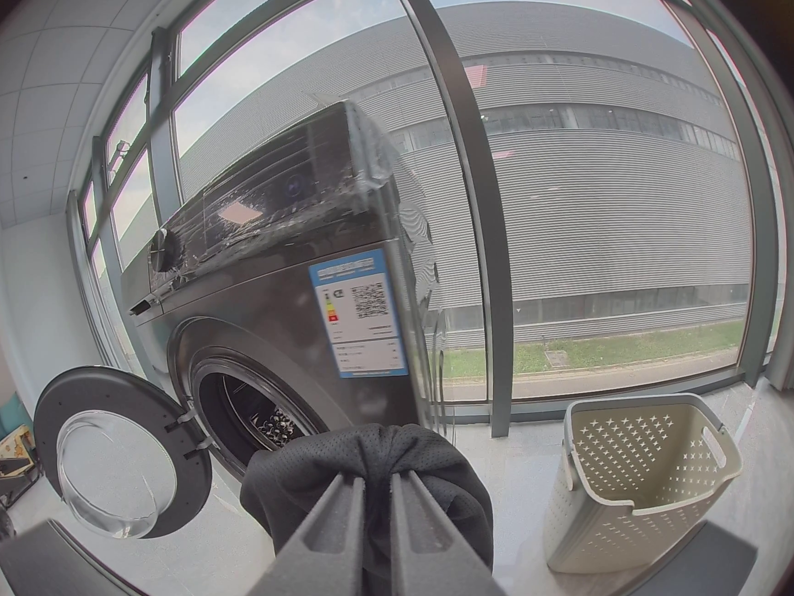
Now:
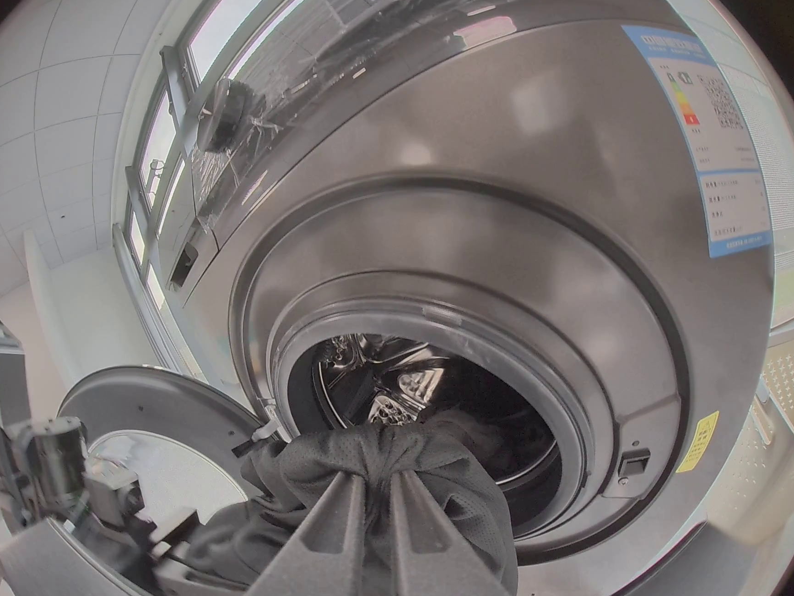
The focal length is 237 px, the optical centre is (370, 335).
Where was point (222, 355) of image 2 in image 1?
[161, 364]
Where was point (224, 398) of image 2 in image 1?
[161, 393]
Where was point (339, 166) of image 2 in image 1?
[212, 310]
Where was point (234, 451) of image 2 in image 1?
[166, 428]
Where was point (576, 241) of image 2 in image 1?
[285, 362]
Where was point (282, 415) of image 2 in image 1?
[197, 407]
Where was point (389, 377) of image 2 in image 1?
hidden
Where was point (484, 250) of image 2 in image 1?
[260, 356]
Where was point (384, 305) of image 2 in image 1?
[234, 365]
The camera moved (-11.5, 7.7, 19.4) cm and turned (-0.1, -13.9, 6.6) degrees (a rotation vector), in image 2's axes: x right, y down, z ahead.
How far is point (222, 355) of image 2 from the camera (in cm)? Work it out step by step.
In image 1: (161, 364)
Lens distortion: too large to triangulate
Estimated depth ~ 30.1 cm
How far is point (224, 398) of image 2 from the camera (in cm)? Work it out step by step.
In image 1: (161, 393)
Lens distortion: too large to triangulate
Estimated depth ~ 28.4 cm
